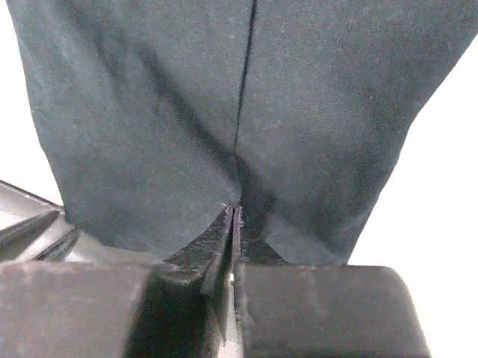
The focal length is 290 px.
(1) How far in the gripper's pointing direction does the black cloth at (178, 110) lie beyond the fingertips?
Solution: Around 43 mm to go.
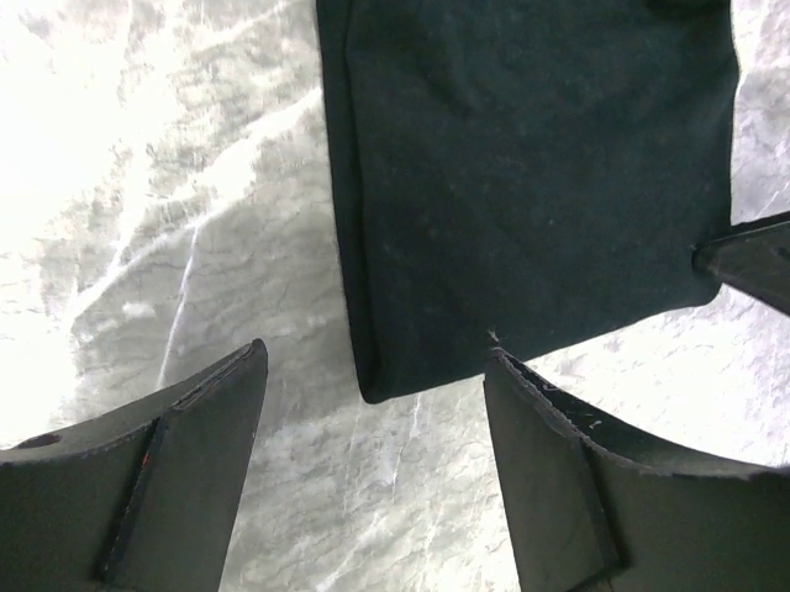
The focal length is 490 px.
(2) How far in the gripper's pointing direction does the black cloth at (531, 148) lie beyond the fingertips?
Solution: Around 104 mm to go.
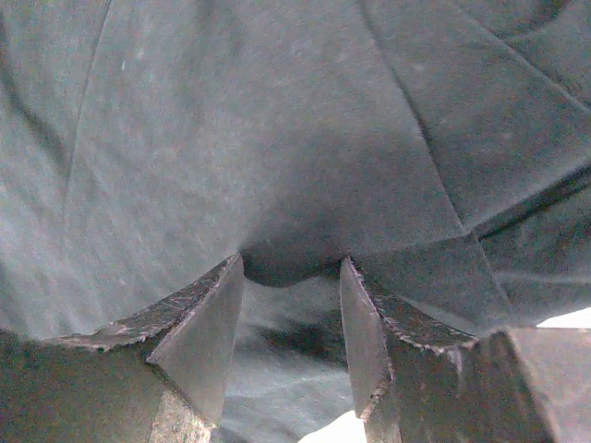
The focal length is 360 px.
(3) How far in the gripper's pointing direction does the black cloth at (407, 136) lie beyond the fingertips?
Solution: Around 17 mm to go.
